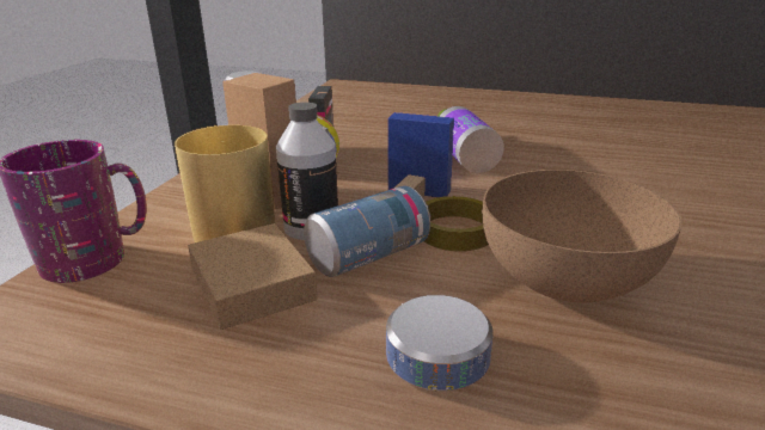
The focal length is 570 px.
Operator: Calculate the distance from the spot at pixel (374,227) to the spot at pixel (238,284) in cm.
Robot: 14
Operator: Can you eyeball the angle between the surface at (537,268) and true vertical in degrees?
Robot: 13
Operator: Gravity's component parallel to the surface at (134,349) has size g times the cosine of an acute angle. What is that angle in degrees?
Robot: 90
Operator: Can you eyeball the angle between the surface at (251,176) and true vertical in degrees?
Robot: 0
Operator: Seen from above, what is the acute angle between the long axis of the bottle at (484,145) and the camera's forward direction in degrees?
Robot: 12
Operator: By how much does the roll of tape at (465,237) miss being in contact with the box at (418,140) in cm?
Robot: 4
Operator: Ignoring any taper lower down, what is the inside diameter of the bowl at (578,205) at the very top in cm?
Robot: 17
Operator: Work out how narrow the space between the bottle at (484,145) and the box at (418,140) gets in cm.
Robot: 6
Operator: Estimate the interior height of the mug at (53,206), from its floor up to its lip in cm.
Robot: 11
